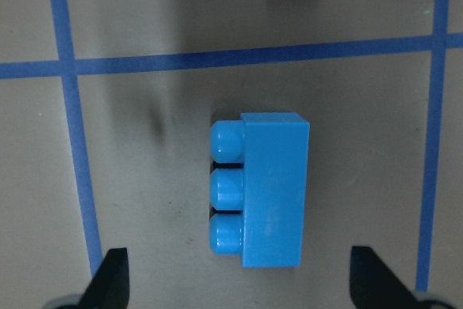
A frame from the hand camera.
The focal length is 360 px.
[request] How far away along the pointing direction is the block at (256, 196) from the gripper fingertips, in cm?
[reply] Roughly 3.5 centimeters.
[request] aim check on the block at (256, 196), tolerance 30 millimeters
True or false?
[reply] True.
